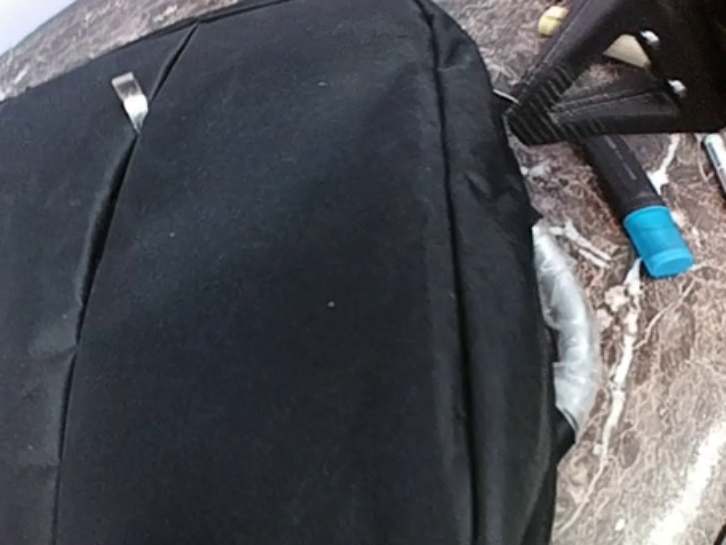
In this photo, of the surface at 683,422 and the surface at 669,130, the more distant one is the surface at 683,422.
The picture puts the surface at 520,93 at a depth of 19 cm.
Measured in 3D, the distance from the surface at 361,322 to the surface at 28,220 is 13 cm.
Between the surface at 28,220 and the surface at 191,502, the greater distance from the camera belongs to the surface at 28,220.
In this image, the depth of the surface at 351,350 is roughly 12 cm.
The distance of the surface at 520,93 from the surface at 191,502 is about 17 cm.
